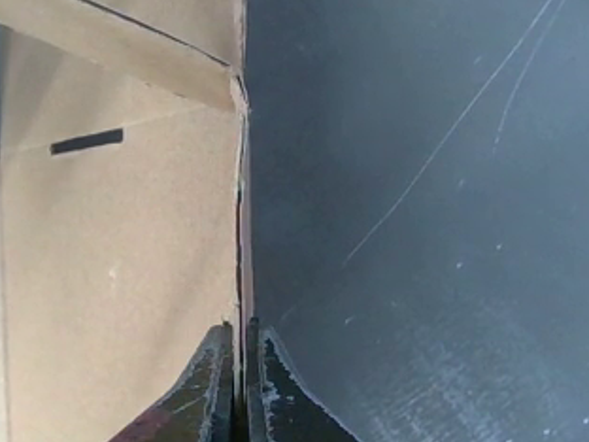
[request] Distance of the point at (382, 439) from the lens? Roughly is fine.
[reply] Roughly 11 inches.
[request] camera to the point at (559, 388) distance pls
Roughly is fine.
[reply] Roughly 11 inches.
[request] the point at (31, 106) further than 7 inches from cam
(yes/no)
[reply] Yes.
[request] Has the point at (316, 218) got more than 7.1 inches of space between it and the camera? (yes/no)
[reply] Yes.
